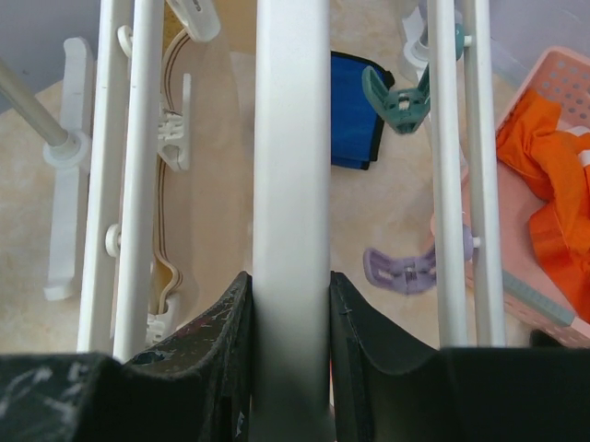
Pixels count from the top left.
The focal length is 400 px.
How much distance separates the camera from the point at column 230, row 366 in centimetres? -> 7.5 cm
How much distance separates the camera from the point at column 231, row 372 in centimetres? -> 7.5 cm
How much distance separates the camera from the point at column 182, row 382 in centimetres? -> 4.7 cm
How much distance separates the camera from the point at column 5, row 269 in centimetres? -> 46.0 cm
How much distance separates the camera from the point at column 493, row 38 in centimetres? -> 55.2 cm
How much distance separates the camera from the point at column 526, row 164 in centimetres? -> 44.0 cm
If you stretched a string from the point at column 182, row 382 straight to the point at column 231, row 404, how long would it be in centimetres? -> 3.3 cm
Give me the depth of the point at column 231, row 404. In centimetres, please. -> 7.6 cm
